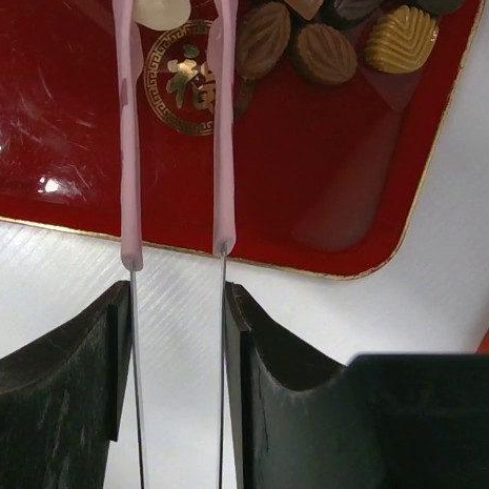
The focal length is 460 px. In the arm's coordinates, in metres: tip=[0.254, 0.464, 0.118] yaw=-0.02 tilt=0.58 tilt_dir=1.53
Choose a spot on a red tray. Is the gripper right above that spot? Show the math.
Red tray: at (331, 142)
Where the gripper would land: (184, 213)
Offset right in the picture ≈ 0.078 m
Offset up in the picture ≈ 0.038 m
Picture right, in the arm's axes = (cos(yaw), sin(yaw)) = (cos(-0.02), sin(-0.02)) = (1.000, -0.020)
Picture up, in the arm's axes = (-sin(yaw), cos(yaw)) = (0.020, 1.000)
Move = offset right × picture right + offset up × picture up = 0.078 × (1.000, -0.020) + 0.038 × (0.020, 1.000) = (0.079, 0.036) m
New position = tip + move = (0.254, 0.464) + (0.079, 0.036) = (0.333, 0.500) m
Distance to move = √(0.079² + 0.036²) = 0.087 m
Lined up (within 0.02 m)? 0.087 ≥ 0.02, so no
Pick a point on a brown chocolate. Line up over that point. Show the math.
Brown chocolate: at (264, 32)
Where the gripper would land: (184, 213)
Offset right in the picture ≈ 0.038 m
Offset up in the picture ≈ 0.090 m
Picture right, in the arm's axes = (cos(yaw), sin(yaw)) = (cos(-0.02), sin(-0.02)) = (1.000, -0.020)
Picture up, in the arm's axes = (-sin(yaw), cos(yaw)) = (0.020, 1.000)
Move = offset right × picture right + offset up × picture up = 0.038 × (1.000, -0.020) + 0.090 × (0.020, 1.000) = (0.040, 0.089) m
New position = tip + move = (0.254, 0.464) + (0.040, 0.089) = (0.294, 0.553) m
Distance to move = √(0.040² + 0.089²) = 0.098 m
Already lined up (within 0.02 m)? 0.098 ≥ 0.02, so no
